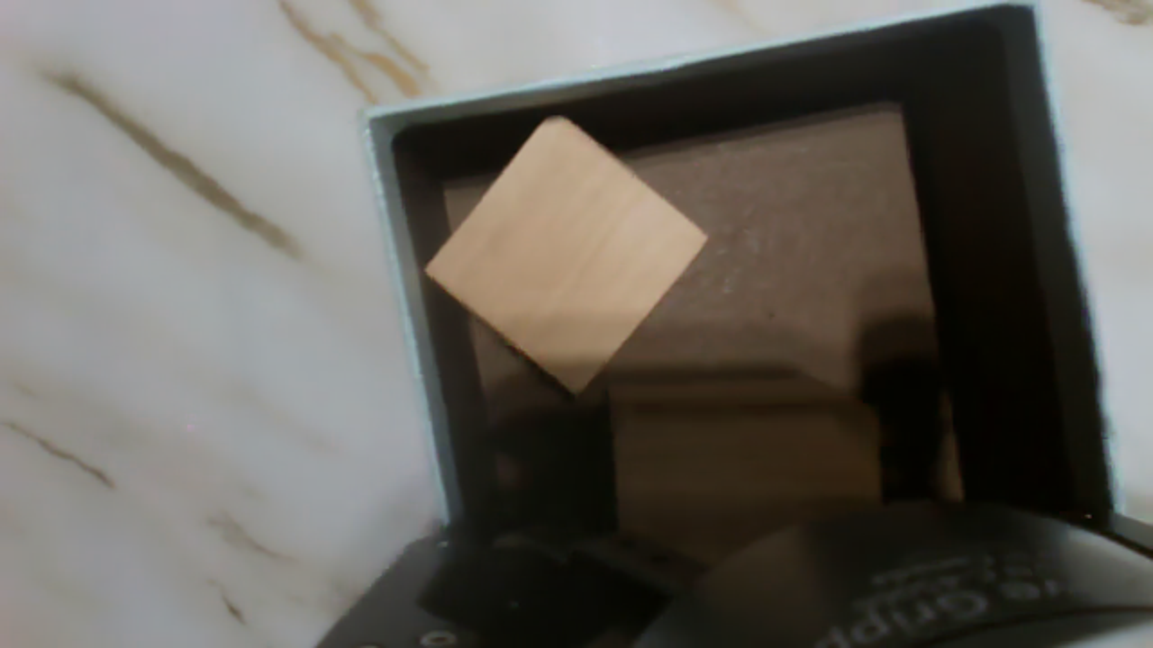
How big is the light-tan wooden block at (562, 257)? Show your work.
Actual size ~ 4.9 cm
Edge pixels: (502, 333), (631, 173)
Apparent size = sqrt((631 - 502)**2 + (333 - 173)**2) = 206 px
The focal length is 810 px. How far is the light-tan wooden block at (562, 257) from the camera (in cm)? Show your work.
Depth = focal length * actual size / apparent size = 810 * 4.9 / 206 = 19.3 cm
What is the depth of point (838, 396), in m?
0.246
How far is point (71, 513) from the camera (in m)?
0.252
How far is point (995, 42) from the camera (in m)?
0.183
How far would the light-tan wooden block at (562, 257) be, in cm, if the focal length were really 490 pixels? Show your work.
Depth = focal length * actual size / apparent size = 490 * 4.9 / 206 = 11.7 cm
